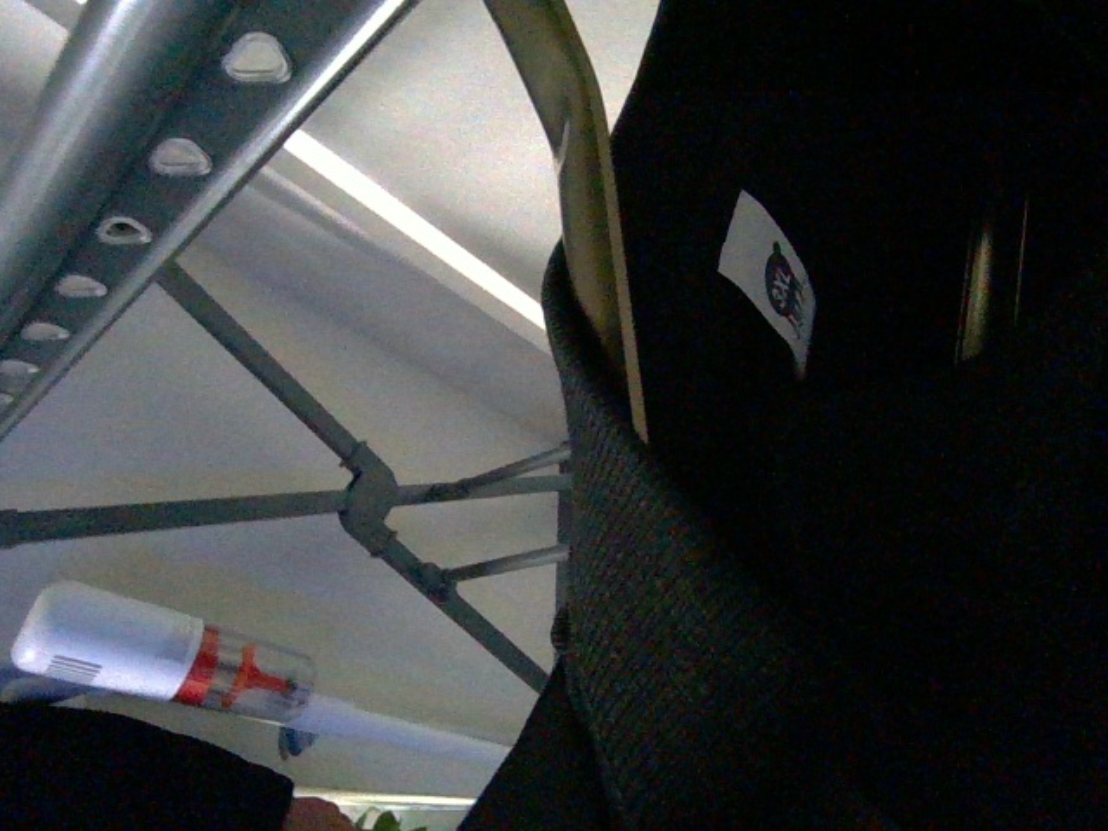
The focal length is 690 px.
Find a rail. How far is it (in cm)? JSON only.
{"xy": [158, 154], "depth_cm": 21.9}
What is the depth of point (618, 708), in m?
0.06
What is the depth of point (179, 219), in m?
0.25
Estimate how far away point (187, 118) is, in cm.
20.7
